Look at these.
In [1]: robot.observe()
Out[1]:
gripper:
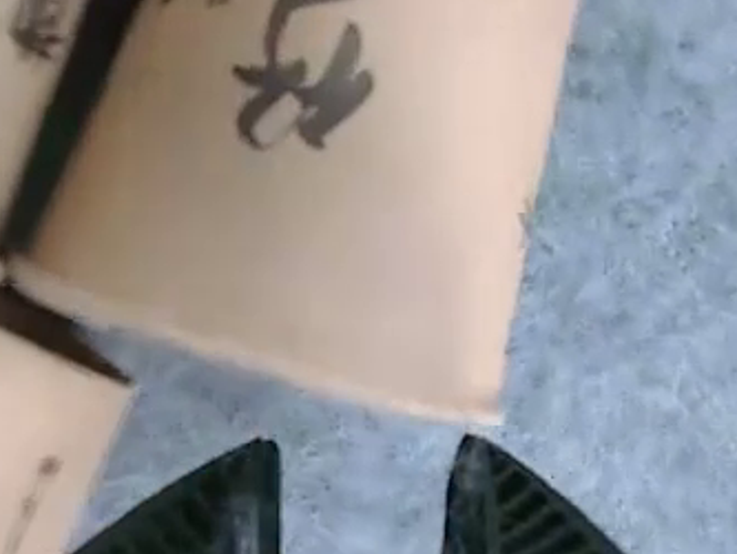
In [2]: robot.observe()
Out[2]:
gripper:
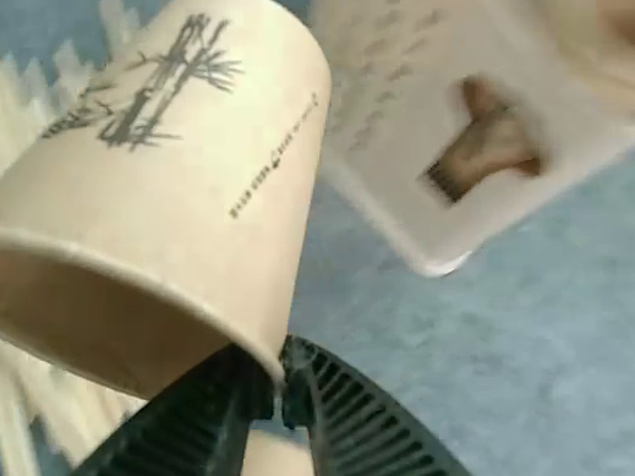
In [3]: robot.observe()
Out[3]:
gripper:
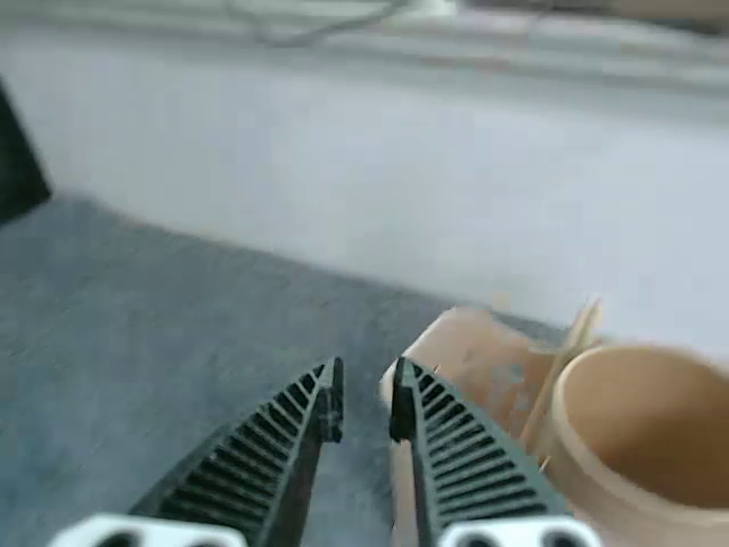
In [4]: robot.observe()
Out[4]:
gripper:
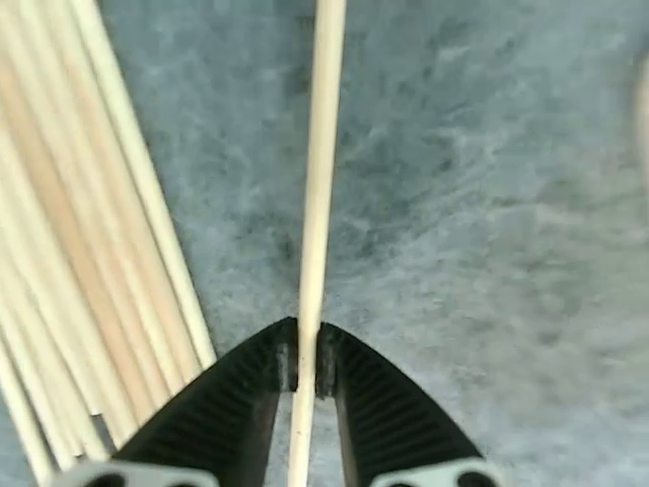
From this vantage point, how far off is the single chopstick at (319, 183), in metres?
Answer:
0.11 m, roughly.
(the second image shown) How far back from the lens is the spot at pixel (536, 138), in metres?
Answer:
I'd say 0.20 m.
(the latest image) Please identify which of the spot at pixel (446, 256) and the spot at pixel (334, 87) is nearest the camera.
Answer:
Pretty sure it's the spot at pixel (334, 87).
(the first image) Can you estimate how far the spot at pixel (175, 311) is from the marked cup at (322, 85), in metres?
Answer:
It's about 0.03 m.
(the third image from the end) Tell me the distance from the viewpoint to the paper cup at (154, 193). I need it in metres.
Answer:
Depth: 0.10 m.
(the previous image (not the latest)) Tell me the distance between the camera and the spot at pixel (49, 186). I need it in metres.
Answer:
The depth is 0.67 m.
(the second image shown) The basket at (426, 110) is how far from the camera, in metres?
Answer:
0.23 m or so.
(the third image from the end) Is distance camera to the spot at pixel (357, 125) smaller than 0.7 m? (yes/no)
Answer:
yes
